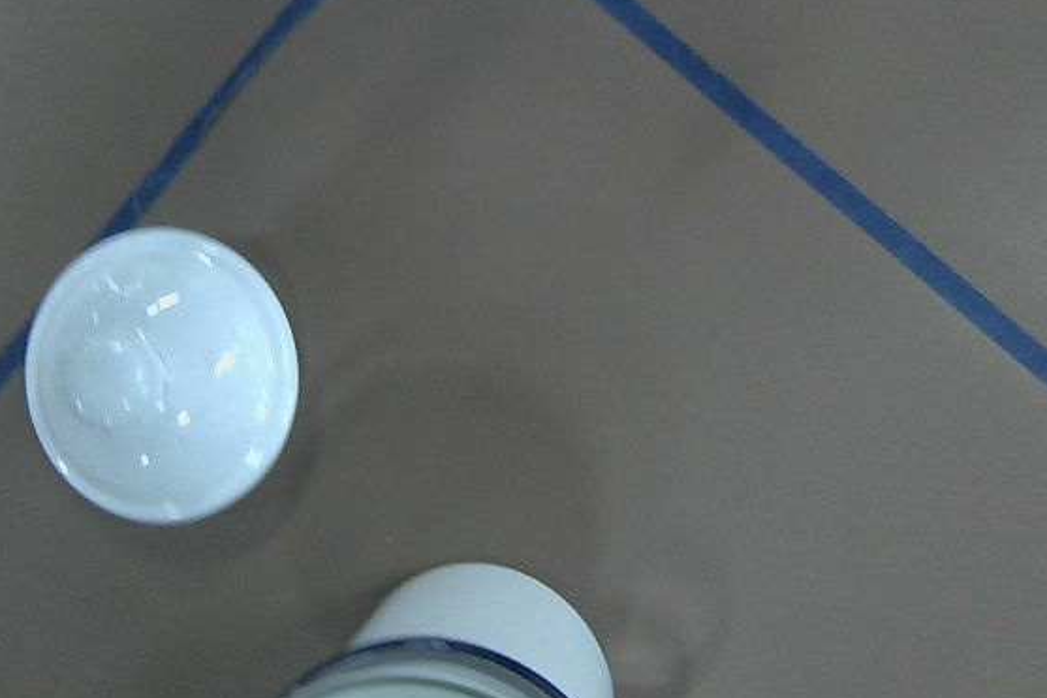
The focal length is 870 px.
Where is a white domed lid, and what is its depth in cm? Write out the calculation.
Location: (160, 433)
Endpoints: (162, 228), (162, 522)
Size in the image = 522 - 228 = 294 px
Real size ≈ 11.3 cm
Distance from the camera = focal length · real size / size in the image = 870 · 11.3 / 294 = 33.4 cm
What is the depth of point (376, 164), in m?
0.355
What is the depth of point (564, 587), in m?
0.335
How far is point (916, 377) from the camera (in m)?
0.327
